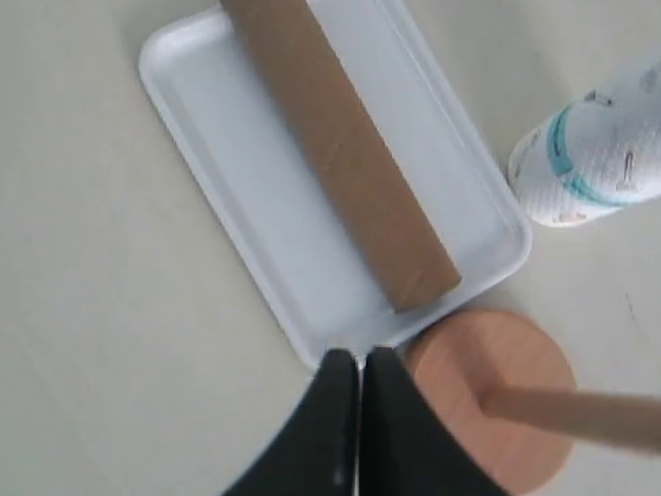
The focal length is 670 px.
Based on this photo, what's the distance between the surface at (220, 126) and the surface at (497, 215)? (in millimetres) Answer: About 210 millimetres.
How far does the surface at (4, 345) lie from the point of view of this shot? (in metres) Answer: About 0.411 metres.
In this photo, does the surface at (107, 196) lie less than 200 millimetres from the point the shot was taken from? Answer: nope
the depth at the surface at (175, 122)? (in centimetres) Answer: Close to 45.1 centimetres.
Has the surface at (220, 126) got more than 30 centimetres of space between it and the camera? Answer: yep
